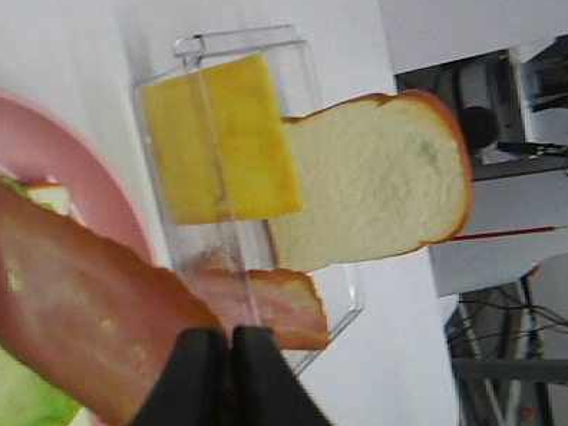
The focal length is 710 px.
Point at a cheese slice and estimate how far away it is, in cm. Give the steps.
Location: (220, 148)
Edges: (200, 70), (239, 218)
Span in the image = √((239 - 200)² + (218 - 70)²) = 153 px
Physical span ≈ 7.9 cm
Distance = focal length × physical span / span in the image = 710 × 7.9 / 153 = 36.7 cm
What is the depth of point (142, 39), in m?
0.404
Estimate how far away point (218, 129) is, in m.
0.360
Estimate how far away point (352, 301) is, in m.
0.476
